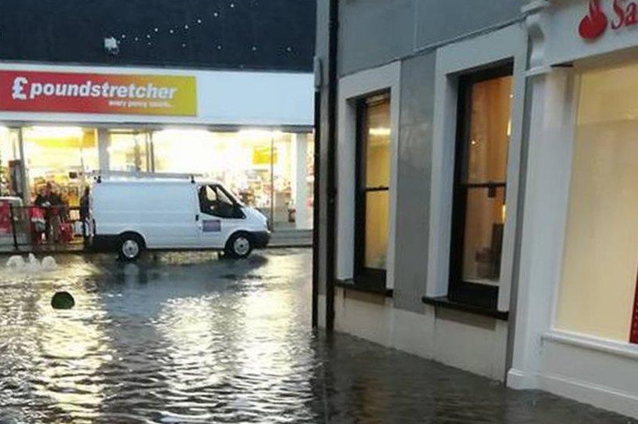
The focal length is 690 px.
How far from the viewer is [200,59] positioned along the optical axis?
22.5 metres

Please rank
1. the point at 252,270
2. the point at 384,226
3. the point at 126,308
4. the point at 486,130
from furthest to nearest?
the point at 252,270
the point at 126,308
the point at 384,226
the point at 486,130

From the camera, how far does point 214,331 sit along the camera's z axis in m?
9.20

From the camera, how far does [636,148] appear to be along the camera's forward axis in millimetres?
5547

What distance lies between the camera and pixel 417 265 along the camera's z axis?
747 cm

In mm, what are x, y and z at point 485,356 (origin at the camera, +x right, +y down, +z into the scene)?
(1589, 1379, 6533)

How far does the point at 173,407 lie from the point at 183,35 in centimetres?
1838

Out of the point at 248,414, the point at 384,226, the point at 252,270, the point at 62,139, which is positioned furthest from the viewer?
the point at 62,139

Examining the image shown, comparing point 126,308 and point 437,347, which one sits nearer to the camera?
point 437,347

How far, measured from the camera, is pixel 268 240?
64.7 ft

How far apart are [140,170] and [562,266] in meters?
18.6

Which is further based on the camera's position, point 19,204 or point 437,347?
point 19,204

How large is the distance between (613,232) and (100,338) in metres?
6.13

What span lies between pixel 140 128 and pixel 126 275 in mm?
8542

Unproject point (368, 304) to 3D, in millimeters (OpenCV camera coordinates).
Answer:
(607, 1137, 8449)

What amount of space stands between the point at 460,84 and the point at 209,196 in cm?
1247

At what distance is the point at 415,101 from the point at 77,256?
1404cm

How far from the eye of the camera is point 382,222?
859cm

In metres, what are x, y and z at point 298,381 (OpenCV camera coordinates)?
(-0.20, 1.63, 6.61)

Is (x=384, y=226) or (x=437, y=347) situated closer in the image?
(x=437, y=347)

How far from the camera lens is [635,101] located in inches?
221

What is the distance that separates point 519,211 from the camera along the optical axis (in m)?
6.09

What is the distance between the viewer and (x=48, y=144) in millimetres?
22512
